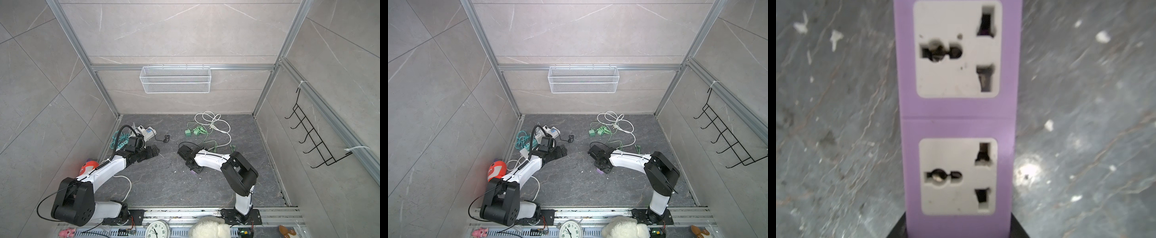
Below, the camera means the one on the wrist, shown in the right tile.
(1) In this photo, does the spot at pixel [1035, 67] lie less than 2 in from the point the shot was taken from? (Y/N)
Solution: N
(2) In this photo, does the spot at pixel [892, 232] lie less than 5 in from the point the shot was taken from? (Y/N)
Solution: Y
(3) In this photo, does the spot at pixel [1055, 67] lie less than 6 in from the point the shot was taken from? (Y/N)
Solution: Y
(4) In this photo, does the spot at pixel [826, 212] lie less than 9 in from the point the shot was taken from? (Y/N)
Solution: Y
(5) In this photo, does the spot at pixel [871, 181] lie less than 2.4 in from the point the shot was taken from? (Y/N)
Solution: N
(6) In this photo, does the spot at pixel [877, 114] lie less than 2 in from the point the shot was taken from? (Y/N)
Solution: N
